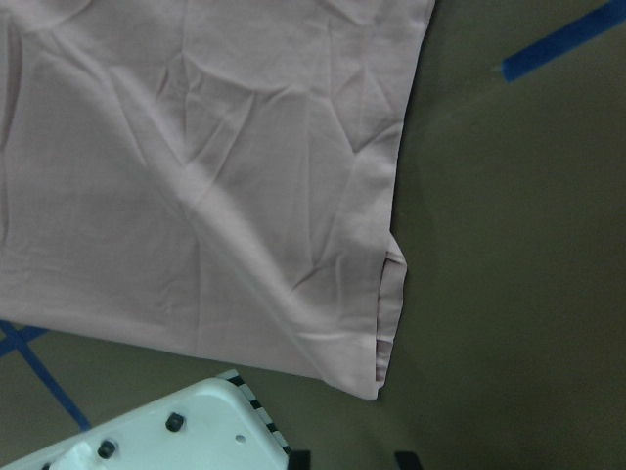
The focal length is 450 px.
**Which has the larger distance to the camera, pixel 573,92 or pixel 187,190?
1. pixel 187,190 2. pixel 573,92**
1.

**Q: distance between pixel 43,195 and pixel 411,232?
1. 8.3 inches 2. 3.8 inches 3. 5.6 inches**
1.

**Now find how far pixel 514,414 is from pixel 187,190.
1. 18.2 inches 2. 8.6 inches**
2.

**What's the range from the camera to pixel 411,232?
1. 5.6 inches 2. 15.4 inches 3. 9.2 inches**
3.

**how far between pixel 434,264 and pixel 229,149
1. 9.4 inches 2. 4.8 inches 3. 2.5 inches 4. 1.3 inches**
2.

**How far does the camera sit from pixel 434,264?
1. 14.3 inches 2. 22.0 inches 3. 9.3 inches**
3.

